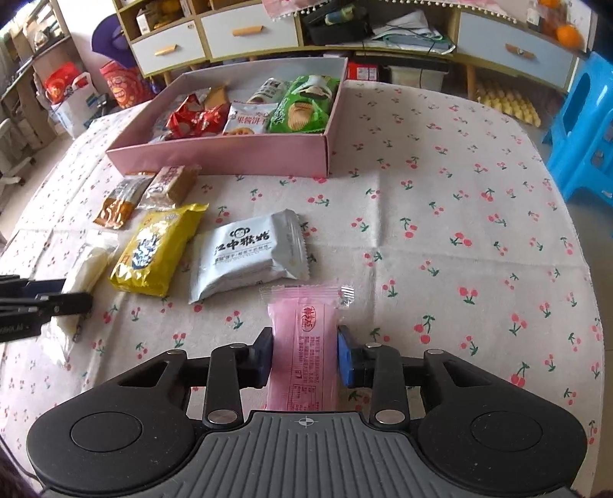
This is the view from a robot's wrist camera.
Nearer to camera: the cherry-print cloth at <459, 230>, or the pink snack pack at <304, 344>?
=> the pink snack pack
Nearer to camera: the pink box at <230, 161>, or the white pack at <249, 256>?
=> the white pack
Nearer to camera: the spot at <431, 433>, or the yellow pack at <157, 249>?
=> the spot at <431, 433>
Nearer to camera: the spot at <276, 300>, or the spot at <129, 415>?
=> the spot at <129, 415>
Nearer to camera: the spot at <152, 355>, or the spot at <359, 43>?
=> the spot at <152, 355>
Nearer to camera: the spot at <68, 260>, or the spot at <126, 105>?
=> the spot at <68, 260>
